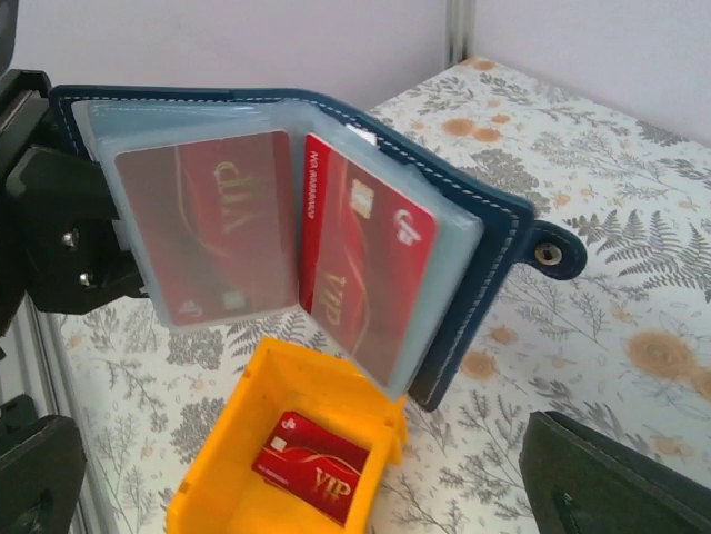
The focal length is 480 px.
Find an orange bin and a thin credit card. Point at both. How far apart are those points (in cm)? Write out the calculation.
Orange bin: pixel (296, 378), depth ≈ 38.7 cm
Thin credit card: pixel (207, 188), depth ≈ 15.4 cm
Gap in the image plane ≈ 11.7 cm
Depth gap = 38.7 − 15.4 = 23.3 cm
Total distance = √(gap in the image plane² + depth gap²) = √(11.7² + 23.3²) = 26.1 cm
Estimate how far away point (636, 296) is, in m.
0.422
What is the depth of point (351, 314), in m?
0.176
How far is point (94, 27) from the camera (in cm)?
49.6
